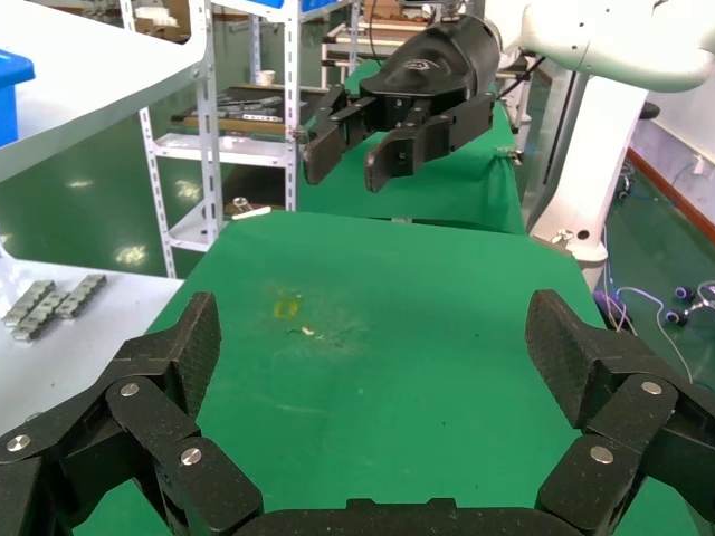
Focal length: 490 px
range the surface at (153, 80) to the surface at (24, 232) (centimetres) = 227.4
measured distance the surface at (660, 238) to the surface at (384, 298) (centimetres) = 269.0
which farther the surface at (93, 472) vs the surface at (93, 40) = surface at (93, 40)
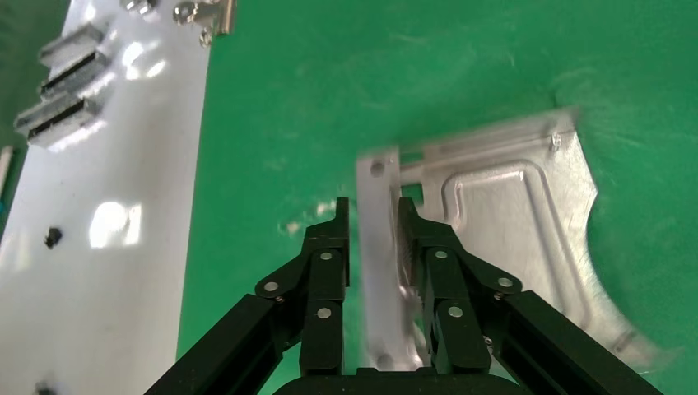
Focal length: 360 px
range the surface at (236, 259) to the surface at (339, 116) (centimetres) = 11.8
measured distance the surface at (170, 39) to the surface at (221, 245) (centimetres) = 42.2
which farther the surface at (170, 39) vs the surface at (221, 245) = surface at (170, 39)
